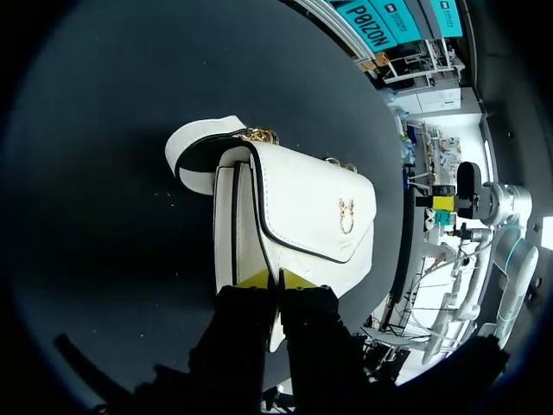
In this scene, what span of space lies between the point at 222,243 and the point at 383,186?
406mm

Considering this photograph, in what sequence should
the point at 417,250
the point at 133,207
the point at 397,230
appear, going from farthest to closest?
1. the point at 417,250
2. the point at 397,230
3. the point at 133,207

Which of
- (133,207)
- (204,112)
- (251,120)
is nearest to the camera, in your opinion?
(133,207)

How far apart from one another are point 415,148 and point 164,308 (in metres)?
4.996

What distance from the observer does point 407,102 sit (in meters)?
2.690

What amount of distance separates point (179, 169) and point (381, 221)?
0.425 metres

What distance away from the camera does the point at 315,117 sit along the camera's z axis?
0.725ft

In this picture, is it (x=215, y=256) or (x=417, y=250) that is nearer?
(x=215, y=256)

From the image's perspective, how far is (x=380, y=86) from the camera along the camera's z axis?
8.284 ft

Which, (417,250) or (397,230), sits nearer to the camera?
(397,230)

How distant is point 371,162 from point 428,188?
4.328 meters

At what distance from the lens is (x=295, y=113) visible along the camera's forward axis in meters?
0.197

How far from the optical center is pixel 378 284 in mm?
417

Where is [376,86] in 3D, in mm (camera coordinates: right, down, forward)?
(1918, -2278, 2568)

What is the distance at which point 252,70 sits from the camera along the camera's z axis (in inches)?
6.16

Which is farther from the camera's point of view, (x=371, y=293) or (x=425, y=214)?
(x=425, y=214)

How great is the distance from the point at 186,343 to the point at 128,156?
6.47 inches

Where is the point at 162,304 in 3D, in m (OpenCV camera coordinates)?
(-0.090, 0.079, 0.109)

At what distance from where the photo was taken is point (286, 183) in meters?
0.114

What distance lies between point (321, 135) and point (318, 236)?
154mm

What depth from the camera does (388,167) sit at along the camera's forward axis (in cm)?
43.0

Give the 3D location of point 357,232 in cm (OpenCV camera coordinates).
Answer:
(8.4, 2.7, 17.6)

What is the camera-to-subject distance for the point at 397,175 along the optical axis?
19.96 inches
